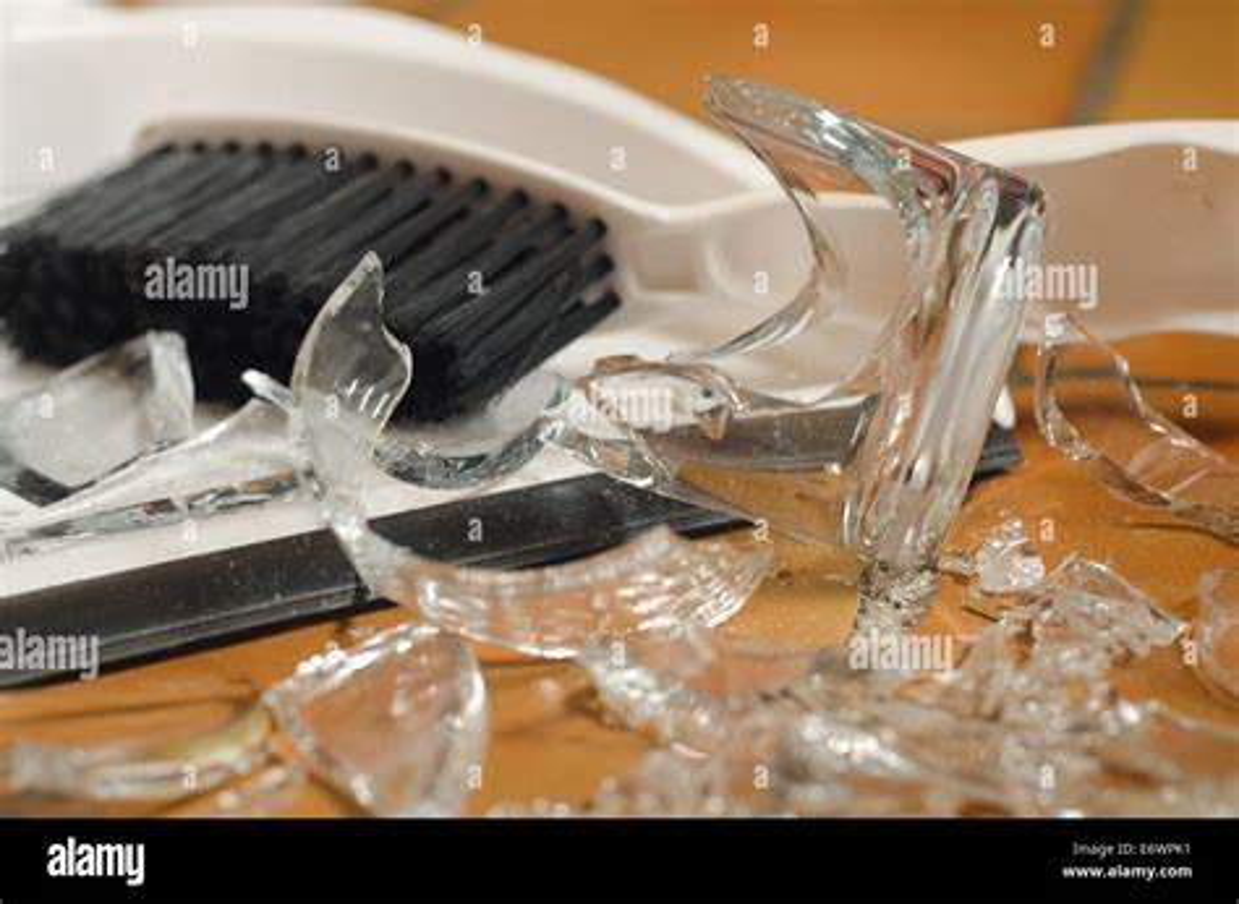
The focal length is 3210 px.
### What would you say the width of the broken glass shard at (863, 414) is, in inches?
It measures about 2.6in.

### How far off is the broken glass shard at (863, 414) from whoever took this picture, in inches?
Its depth is about 19.3in.

